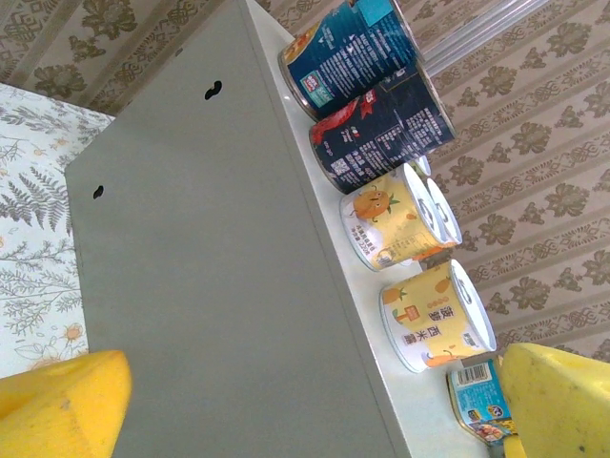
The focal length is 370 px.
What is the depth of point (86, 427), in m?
0.078
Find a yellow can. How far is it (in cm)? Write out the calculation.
Location: (393, 223)
Edges: (372, 181), (410, 257)
Apparent size = √((410 − 372)² + (257 − 181)²) = 85 px
Physical size ≈ 7.0 cm
Depth = focal length × physical size / apparent size = 370 × 7.0 / 85 = 30.5 cm
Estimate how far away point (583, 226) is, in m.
0.697
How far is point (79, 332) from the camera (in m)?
0.438
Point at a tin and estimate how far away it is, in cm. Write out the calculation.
Location: (363, 40)
Edges: (289, 86), (403, 18)
Apparent size = √((403 − 289)² + (86 − 18)²) = 133 px
Physical size ≈ 11.0 cm
Depth = focal length × physical size / apparent size = 370 × 11.0 / 133 = 30.6 cm
